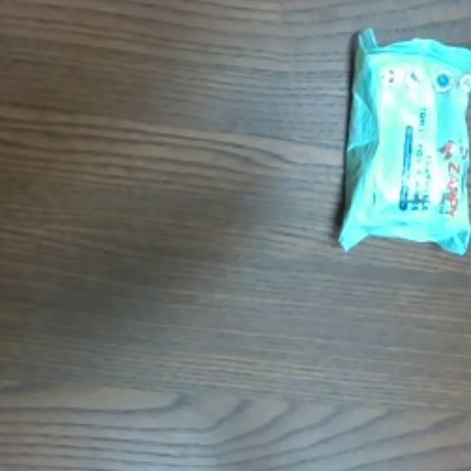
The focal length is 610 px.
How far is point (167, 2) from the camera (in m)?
0.358
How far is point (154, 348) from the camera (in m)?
0.371
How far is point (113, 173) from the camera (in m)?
0.361
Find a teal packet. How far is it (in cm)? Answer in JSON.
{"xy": [419, 74], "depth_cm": 35.3}
